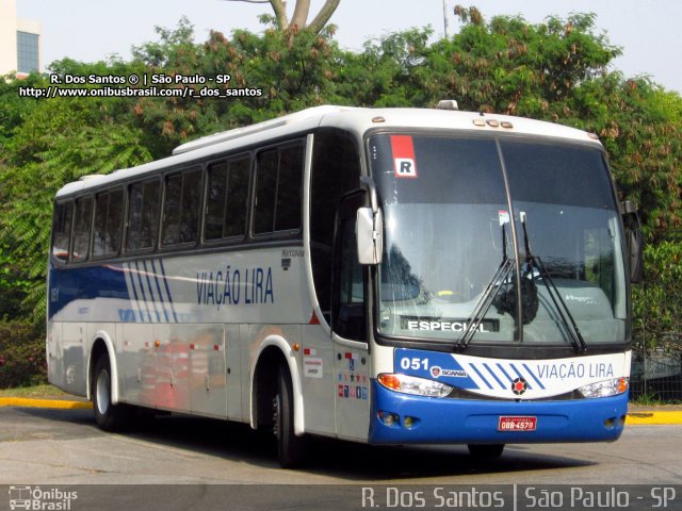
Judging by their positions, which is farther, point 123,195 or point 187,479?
point 123,195

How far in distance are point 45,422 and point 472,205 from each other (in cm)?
1017

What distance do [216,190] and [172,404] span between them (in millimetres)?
2904

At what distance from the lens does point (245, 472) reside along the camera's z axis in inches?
492

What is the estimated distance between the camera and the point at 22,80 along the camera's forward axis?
59.6m

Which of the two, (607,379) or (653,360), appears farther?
(653,360)

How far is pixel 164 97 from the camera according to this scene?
27500 mm

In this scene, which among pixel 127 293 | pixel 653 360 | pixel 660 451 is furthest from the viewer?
pixel 653 360

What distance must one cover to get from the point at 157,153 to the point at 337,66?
4.51 metres

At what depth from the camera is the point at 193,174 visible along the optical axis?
15281 mm

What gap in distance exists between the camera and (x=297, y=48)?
2716 centimetres

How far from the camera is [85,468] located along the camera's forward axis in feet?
41.7

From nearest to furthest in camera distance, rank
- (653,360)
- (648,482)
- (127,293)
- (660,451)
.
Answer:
1. (648,482)
2. (660,451)
3. (127,293)
4. (653,360)

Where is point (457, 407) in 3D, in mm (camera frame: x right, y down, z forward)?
(1011, 1316, 10898)

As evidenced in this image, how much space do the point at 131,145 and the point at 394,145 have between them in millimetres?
17041

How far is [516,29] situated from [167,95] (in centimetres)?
784

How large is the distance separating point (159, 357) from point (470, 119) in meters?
6.02

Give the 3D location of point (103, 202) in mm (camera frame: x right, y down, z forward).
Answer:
(-3469, -772, 18406)

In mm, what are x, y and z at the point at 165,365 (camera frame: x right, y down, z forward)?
(-2210, 1390, 15859)

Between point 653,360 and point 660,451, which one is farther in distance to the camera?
point 653,360

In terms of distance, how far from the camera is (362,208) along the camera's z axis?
10773mm

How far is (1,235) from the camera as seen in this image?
2970cm

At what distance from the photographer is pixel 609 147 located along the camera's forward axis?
26.1 metres
